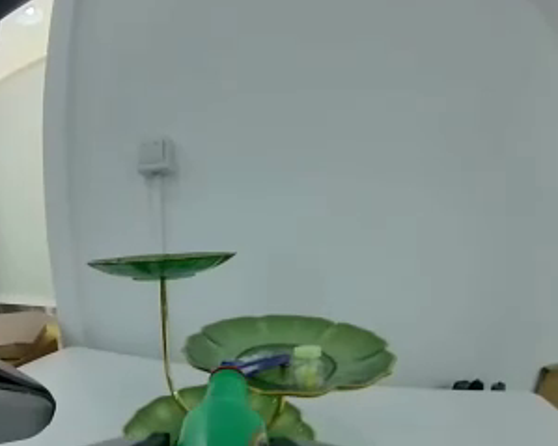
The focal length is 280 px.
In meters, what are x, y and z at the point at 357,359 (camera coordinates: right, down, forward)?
(0.082, 0.129, 0.258)

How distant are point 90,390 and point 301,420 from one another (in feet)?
1.348

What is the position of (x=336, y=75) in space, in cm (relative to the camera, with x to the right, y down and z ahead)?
(13.9, -33.9, 65.9)

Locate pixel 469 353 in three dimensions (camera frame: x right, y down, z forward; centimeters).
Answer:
(49.6, 29.3, 62.4)

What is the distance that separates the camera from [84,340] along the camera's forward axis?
2.092 ft

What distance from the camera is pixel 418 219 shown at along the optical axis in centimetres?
64.3

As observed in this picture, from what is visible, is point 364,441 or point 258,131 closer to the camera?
point 364,441

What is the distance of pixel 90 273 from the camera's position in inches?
25.79

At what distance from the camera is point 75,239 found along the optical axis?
660mm

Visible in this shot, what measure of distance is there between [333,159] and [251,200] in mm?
202

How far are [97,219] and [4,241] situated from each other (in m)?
0.925

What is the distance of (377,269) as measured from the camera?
640mm

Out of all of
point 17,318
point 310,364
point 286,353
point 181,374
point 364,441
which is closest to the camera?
point 310,364

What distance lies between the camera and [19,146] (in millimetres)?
1006

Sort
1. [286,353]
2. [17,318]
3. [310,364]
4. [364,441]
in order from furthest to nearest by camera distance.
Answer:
[17,318]
[364,441]
[286,353]
[310,364]

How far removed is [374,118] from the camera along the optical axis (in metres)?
0.654

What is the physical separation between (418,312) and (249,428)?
64.9 cm

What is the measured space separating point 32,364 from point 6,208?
1004 millimetres

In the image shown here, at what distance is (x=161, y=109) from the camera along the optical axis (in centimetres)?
66.9

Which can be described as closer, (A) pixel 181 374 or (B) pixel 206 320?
(A) pixel 181 374

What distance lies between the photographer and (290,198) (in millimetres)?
651

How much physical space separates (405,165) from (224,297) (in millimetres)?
514

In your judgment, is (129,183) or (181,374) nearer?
(181,374)
